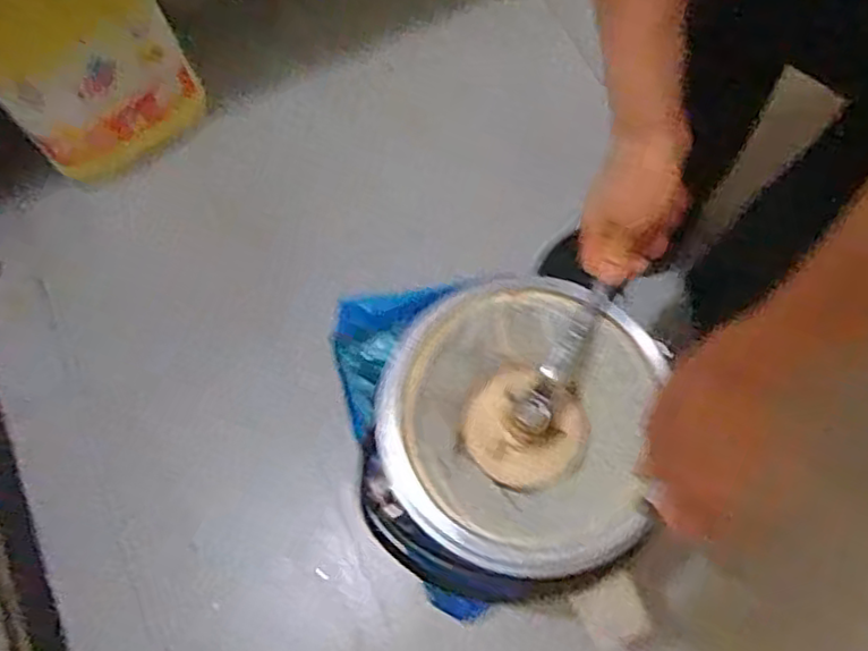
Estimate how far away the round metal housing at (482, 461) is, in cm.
55.1
